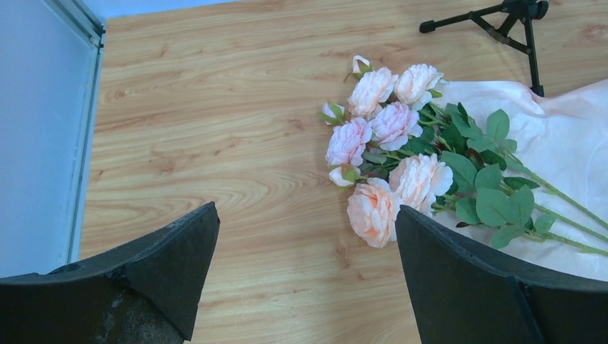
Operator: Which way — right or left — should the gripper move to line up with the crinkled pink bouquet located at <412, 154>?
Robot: right
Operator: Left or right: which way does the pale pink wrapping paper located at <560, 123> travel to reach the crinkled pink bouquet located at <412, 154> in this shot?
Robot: left
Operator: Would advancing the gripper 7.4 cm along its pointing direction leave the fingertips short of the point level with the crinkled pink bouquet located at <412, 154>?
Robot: yes
